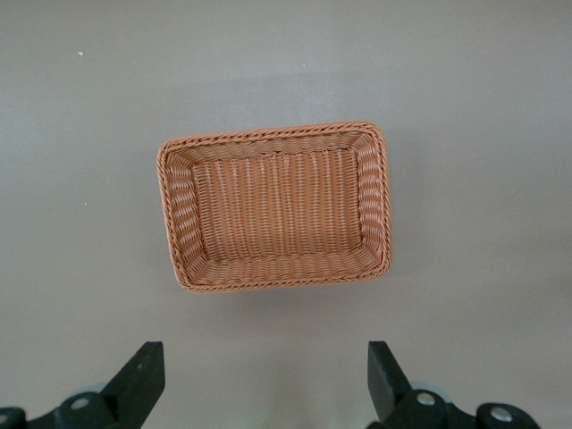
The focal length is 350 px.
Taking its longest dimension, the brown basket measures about 13.4 inches.
